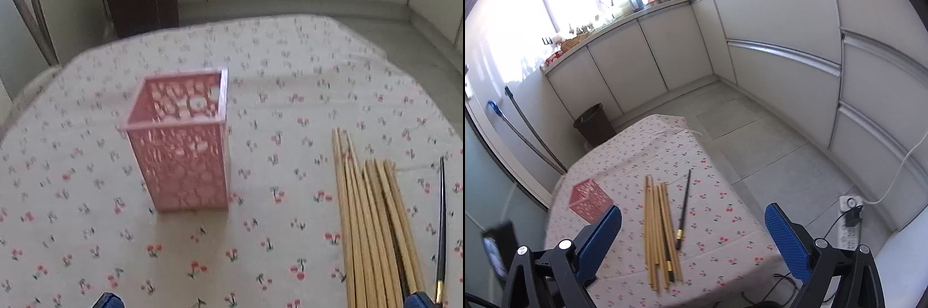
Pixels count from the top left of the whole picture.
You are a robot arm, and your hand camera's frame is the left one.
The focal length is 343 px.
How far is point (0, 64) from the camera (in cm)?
49.3
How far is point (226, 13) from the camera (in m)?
1.165
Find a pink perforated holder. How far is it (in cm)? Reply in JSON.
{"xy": [182, 147], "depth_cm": 24.1}
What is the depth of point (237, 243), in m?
0.282
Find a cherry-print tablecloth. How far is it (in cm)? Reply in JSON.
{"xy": [211, 284], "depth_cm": 25.8}
